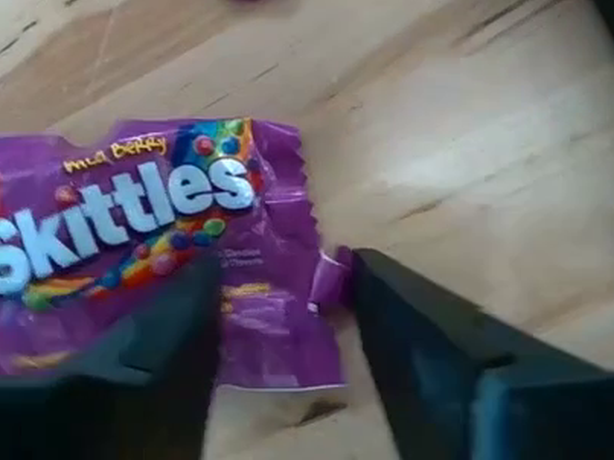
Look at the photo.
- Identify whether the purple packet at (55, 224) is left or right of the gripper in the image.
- Left
